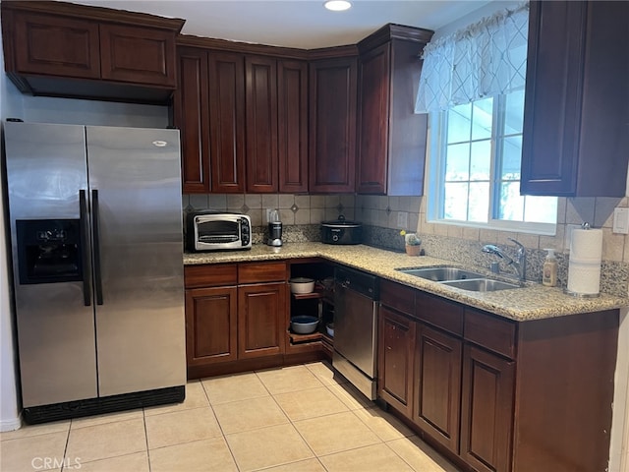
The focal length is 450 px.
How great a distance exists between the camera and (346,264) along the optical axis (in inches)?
118

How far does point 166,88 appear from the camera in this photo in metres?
2.90

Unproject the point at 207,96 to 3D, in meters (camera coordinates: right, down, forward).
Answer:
(-0.79, -1.03, 3.32)

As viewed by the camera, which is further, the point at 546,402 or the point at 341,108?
the point at 341,108

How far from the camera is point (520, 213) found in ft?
8.41

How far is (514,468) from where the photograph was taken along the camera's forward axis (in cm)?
181

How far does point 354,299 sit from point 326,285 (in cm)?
59

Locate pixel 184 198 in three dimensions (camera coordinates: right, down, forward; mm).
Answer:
(-1057, -307, 3639)

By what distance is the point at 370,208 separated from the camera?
13.0ft

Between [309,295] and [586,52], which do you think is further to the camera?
[309,295]

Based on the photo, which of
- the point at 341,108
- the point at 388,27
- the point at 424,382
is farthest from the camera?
the point at 341,108

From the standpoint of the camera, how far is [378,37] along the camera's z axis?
10.3 ft

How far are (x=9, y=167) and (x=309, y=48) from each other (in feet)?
7.35

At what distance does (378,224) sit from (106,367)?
2295 mm

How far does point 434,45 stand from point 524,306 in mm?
1916

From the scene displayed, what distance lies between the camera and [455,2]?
8.51 feet

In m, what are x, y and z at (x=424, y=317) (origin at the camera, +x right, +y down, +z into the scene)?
(0.57, 0.42, 2.31)

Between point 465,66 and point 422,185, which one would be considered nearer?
point 465,66

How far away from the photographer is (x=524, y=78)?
2.34 metres

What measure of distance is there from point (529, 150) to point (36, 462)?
2836 millimetres

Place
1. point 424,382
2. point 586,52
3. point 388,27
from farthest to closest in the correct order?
point 388,27
point 424,382
point 586,52

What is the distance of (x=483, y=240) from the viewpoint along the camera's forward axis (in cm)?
272

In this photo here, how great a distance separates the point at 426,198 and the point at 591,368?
1.61 metres
